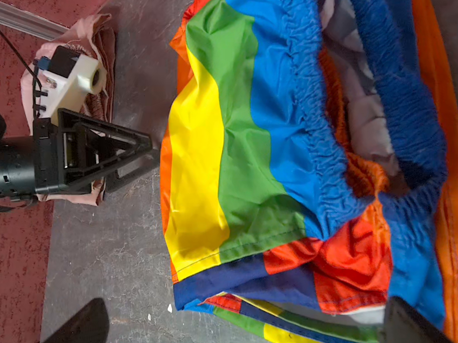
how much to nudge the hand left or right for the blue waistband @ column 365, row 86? right: 7.7 centimetres
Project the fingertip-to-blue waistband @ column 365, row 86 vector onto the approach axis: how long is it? 10.6 centimetres
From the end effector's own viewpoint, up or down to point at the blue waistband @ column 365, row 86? up
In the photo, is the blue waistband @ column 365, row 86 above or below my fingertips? above
